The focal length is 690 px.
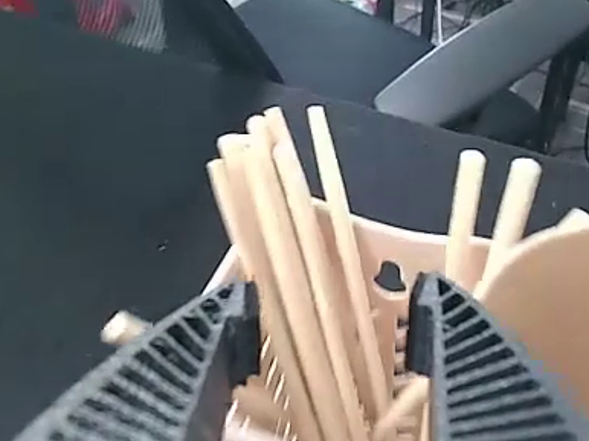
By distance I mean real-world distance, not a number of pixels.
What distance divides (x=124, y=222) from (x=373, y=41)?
1.854ft

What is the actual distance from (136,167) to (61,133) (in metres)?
0.07

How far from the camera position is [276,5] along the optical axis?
973 mm

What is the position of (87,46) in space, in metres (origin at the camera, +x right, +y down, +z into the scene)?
(-0.164, -0.138, 0.546)

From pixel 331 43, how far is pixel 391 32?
0.08m

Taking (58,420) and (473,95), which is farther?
(473,95)

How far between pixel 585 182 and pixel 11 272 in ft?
1.11

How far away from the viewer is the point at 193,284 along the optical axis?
15.22 inches

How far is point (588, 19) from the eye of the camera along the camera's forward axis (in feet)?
2.01

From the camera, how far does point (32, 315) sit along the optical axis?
1.265 feet

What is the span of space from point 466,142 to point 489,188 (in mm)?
40

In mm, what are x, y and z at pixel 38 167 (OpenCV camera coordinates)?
(-170, -36, 463)

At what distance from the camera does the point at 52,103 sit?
506 millimetres

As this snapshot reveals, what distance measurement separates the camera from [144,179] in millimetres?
445

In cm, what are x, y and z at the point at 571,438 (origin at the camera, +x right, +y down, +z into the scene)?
(3.4, 2.7, 8.8)

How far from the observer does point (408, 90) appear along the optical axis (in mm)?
573

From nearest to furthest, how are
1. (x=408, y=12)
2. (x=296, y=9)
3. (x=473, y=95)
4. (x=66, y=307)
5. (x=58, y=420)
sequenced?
(x=58, y=420) → (x=66, y=307) → (x=473, y=95) → (x=296, y=9) → (x=408, y=12)

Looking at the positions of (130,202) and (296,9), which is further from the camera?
(296,9)

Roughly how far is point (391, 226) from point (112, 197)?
17.6 centimetres

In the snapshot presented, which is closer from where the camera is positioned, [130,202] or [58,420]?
[58,420]

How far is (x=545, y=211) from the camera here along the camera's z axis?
39.1 cm

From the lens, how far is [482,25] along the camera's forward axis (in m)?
0.62

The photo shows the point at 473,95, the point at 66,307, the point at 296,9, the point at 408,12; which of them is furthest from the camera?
the point at 408,12
